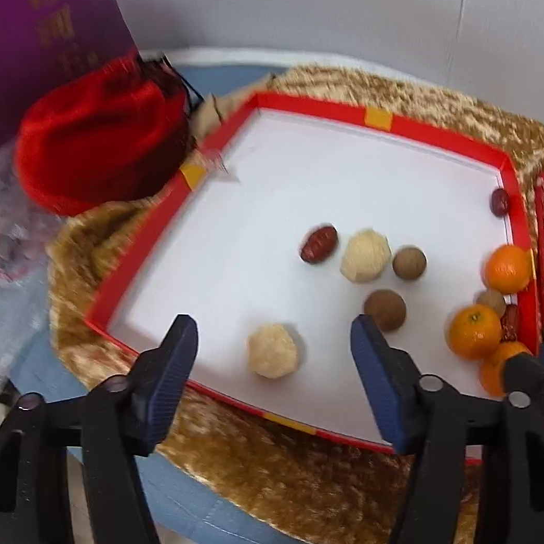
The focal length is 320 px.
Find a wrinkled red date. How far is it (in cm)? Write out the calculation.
Position in the image: (322, 240)
Edge pixels: (304, 260), (335, 229)
Apparent size = √((335 − 304)² + (260 − 229)²) = 44 px
True size ≈ 2.8 cm
Distance = focal length × true size / apparent size = 320 × 2.8 / 44 = 20.4 cm
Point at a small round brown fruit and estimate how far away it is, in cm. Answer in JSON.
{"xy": [386, 306], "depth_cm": 16.8}
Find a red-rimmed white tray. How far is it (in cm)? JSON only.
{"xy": [215, 252], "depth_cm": 21.6}
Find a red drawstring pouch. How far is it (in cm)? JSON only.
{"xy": [108, 135], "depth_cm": 21.3}
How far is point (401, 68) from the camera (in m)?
0.365
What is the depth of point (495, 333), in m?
0.146
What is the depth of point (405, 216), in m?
0.227
